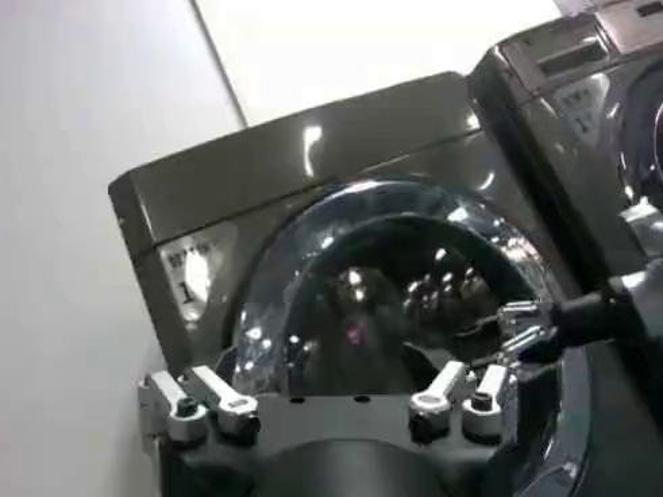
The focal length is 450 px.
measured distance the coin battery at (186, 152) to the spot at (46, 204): Coin battery not visible.
